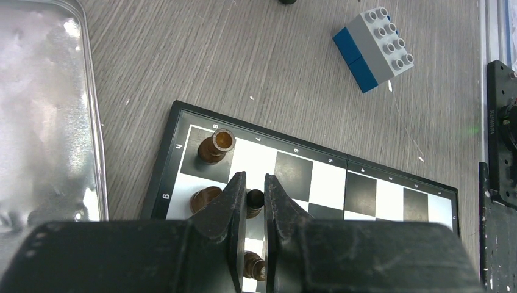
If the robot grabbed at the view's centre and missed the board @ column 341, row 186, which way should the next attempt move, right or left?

Right

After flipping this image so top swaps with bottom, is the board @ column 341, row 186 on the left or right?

Right

